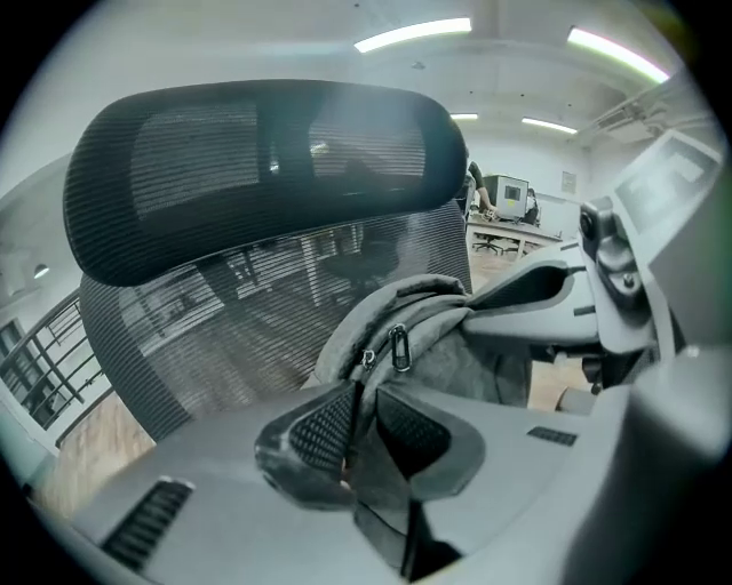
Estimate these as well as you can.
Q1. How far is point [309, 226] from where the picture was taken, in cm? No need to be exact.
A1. 14cm

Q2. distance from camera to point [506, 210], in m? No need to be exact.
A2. 1.42m

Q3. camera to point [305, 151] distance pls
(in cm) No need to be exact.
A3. 11cm

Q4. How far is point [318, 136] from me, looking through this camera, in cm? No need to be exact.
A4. 11cm

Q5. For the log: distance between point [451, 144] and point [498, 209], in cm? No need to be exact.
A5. 197cm

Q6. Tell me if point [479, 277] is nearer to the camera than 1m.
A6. no

